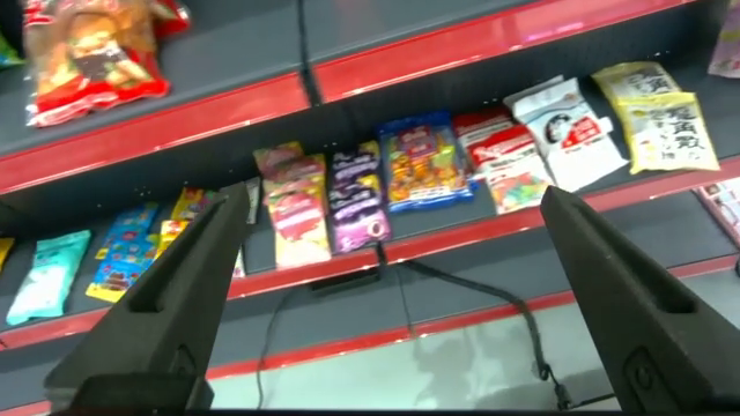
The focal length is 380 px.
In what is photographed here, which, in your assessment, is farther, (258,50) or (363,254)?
(363,254)

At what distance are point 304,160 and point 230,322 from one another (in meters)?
0.586

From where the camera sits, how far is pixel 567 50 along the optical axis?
802 millimetres

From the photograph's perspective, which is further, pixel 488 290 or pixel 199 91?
pixel 488 290

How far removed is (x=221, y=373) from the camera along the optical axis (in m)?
1.110

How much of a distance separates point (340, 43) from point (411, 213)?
40.8 centimetres

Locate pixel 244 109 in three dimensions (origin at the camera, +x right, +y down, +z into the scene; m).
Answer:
(-0.138, -0.119, 0.424)

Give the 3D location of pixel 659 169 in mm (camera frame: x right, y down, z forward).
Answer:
(529, -87, 693)

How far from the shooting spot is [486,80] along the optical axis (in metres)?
0.829

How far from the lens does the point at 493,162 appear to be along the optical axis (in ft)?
2.460

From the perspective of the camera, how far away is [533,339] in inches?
41.04

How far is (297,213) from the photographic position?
0.784 m

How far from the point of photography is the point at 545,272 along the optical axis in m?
1.052

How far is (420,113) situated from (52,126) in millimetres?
658

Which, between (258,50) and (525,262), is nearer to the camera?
(258,50)

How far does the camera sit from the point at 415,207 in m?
0.753

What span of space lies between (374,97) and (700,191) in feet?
3.149
